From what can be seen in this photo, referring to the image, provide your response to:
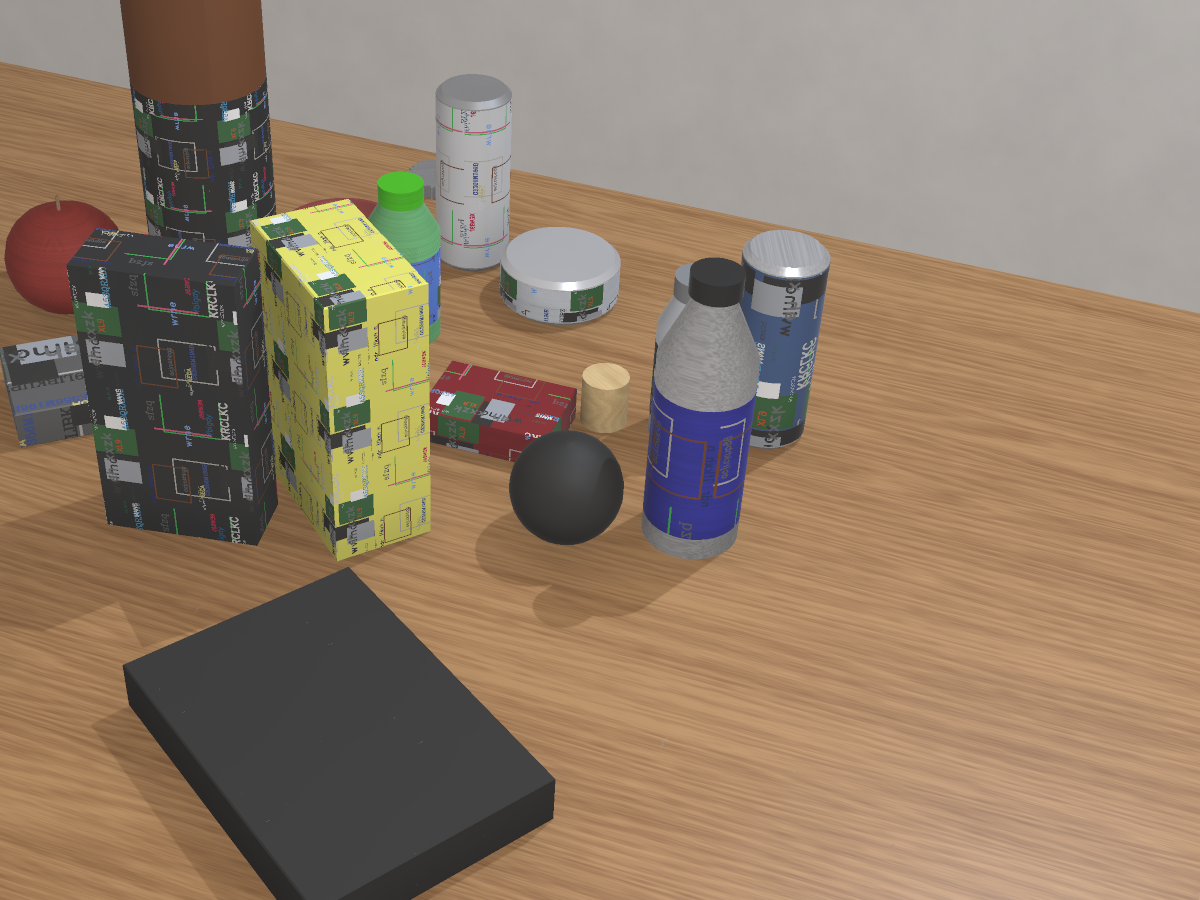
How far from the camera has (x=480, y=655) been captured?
2.963 ft

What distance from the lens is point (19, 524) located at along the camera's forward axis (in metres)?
0.97

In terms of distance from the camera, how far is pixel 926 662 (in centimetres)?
91.8

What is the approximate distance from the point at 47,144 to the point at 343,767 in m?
0.75

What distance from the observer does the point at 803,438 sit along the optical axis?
1.08 metres

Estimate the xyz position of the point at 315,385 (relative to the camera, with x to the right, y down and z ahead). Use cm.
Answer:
(-15.3, -3.5, 90.1)

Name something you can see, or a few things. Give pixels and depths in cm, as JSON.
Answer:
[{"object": "bottle", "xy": [701, 418], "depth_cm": 91.5}]

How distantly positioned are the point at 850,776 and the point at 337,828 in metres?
0.26

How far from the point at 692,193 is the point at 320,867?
34.41 inches

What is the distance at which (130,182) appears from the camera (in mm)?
1300

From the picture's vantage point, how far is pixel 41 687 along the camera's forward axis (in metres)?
0.87

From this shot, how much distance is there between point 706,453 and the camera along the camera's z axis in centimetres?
93.0

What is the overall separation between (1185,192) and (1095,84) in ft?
0.38

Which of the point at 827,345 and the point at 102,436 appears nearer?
the point at 102,436

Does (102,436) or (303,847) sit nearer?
(303,847)

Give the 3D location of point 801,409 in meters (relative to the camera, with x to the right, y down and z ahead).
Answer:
(0.127, -0.026, 1.054)

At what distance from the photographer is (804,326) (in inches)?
39.76
